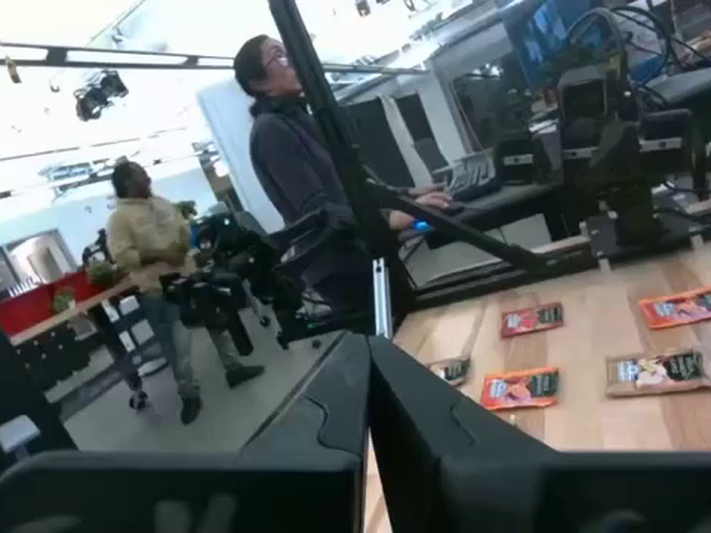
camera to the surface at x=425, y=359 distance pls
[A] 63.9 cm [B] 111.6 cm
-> [A]
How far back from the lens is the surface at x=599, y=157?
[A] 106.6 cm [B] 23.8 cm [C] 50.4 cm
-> [C]
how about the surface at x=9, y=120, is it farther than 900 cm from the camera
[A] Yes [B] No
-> [B]
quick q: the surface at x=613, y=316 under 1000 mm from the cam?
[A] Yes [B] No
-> [A]
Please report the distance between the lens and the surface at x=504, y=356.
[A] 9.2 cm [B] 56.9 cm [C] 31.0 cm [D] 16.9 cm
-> [B]
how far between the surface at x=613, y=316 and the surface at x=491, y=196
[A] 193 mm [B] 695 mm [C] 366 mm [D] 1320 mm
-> [B]
